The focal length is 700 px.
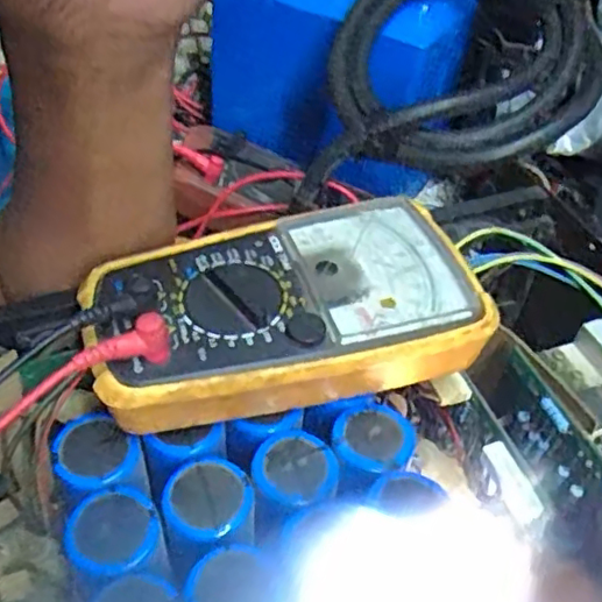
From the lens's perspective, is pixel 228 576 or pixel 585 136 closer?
pixel 228 576

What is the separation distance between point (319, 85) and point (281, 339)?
36.9cm

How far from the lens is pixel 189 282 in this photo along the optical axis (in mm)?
288

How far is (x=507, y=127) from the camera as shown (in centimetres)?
41.4

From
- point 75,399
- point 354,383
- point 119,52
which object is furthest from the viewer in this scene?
point 75,399

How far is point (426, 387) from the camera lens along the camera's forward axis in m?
0.329

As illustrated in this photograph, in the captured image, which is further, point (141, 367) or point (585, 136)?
point (585, 136)

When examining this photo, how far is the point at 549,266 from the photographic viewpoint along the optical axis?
34.3cm

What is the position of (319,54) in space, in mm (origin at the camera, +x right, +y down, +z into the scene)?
(15, -194, 552)

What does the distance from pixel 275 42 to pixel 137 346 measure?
1.279ft

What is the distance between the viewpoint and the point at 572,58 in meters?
0.435

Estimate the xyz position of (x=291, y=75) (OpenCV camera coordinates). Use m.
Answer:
(-0.008, -0.191, 0.593)

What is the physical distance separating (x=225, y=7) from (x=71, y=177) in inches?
13.48

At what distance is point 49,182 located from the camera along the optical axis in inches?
11.11

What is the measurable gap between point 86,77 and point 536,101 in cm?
29.5

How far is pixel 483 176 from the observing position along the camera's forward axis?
414 millimetres

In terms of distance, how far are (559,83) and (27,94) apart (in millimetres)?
317

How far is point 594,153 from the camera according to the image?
0.573 metres

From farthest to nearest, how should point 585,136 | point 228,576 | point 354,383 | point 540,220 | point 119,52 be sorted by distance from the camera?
point 585,136
point 540,220
point 354,383
point 228,576
point 119,52

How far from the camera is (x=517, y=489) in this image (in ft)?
0.980

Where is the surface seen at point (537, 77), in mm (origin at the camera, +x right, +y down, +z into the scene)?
(145, -137, 432)

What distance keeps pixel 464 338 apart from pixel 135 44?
0.530 ft

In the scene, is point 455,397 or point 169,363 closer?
point 169,363
